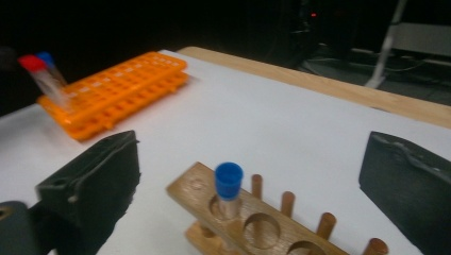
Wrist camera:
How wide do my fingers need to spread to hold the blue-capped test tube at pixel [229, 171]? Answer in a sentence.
The blue-capped test tube at pixel [229, 171] is roughly 1.3 centimetres across.
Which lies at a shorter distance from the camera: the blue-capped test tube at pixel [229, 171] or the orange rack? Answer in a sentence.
When the blue-capped test tube at pixel [229, 171] and the orange rack are compared by distance to the camera, the closer is the blue-capped test tube.
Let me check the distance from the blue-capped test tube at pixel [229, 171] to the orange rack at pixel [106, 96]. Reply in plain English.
Straight-line distance, the blue-capped test tube at pixel [229, 171] to the orange rack at pixel [106, 96]: 32.6 centimetres.
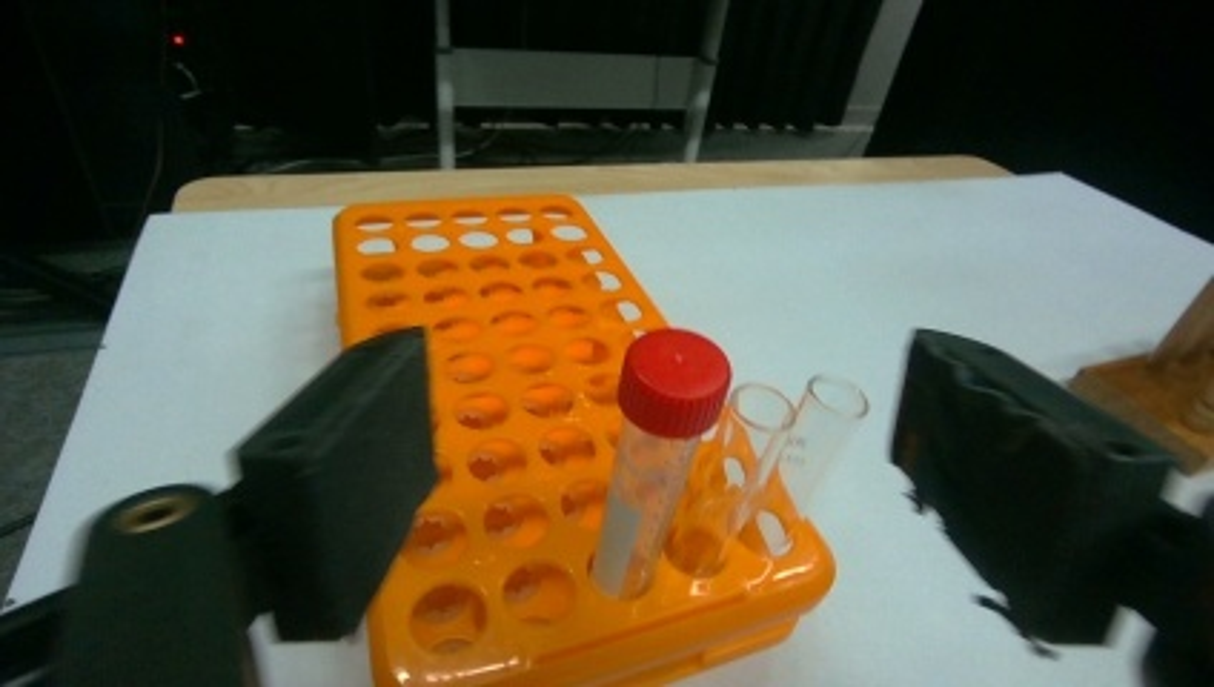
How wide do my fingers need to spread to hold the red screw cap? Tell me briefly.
The red screw cap is roughly 2.1 centimetres across.
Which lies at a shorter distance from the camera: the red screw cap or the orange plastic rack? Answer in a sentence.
When the red screw cap and the orange plastic rack are compared by distance to the camera, the closer is the red screw cap.
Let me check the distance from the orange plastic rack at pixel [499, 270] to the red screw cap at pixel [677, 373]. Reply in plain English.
Straight-line distance, the orange plastic rack at pixel [499, 270] to the red screw cap at pixel [677, 373]: 18.4 centimetres.
